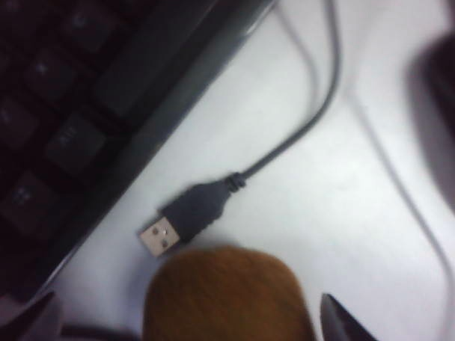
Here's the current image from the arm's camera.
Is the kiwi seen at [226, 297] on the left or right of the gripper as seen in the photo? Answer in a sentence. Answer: That's right.
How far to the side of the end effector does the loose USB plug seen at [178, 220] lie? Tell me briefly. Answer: Should be 0.008 m to the left.
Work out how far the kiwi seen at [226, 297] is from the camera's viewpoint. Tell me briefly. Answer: Close to 0.103 m.
